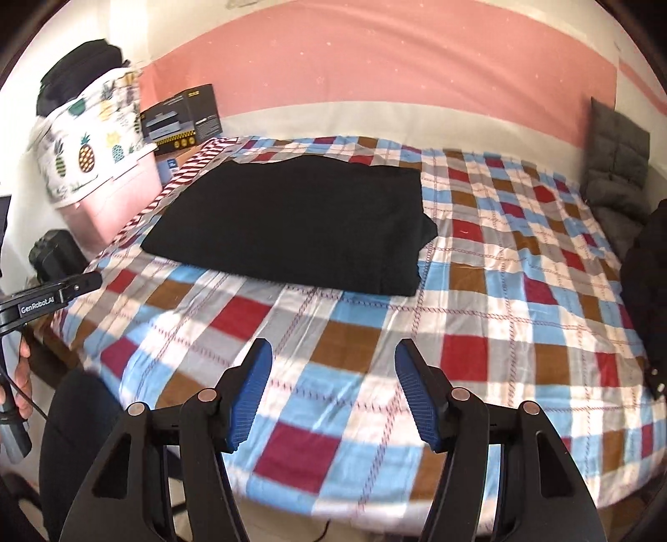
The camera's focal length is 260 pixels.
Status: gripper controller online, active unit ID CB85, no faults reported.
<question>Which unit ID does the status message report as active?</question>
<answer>CB85</answer>
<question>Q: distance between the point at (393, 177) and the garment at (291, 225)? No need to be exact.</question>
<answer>21 cm</answer>
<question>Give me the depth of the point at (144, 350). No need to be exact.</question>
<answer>29 cm</answer>
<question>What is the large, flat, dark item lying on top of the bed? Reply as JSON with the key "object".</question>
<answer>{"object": "folded black cloth, possibly a garment"}</answer>
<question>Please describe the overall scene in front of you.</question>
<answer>A bed with a multicoloured cover stands against a wall draped in pink and cream, with a dark piece of fabric laid out on it. To the left are a pink container, a bag and some boxes, and dark padded items sit at the right. Black gripper fingers reach in from the bottom, and part of another hand-held device is visible at the left edge.</answer>
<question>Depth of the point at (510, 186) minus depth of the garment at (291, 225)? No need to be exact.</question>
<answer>21 cm</answer>
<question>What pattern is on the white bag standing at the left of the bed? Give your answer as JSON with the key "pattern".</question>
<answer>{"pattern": "pineapples"}</answer>
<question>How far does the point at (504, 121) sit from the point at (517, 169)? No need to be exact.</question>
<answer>17 cm</answer>
